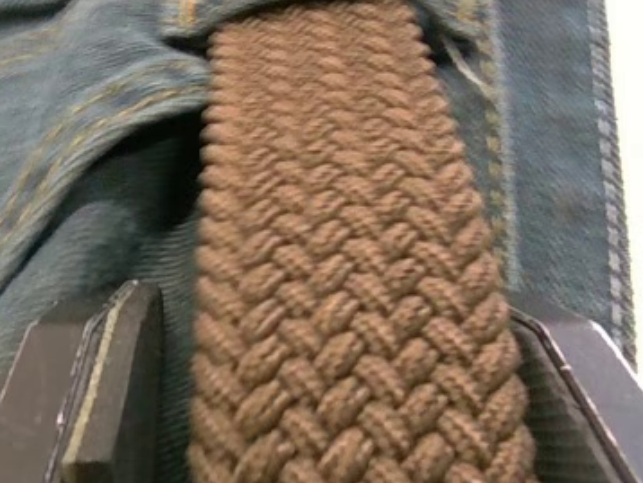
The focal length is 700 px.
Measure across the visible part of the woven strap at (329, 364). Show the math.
Physical span ≈ 3.1 cm
Edges: (194, 364), (516, 364)
Span in pixels = 516 − 194 = 322 px
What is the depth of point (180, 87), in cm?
9.6
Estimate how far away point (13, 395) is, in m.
0.064
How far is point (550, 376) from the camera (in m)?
0.066
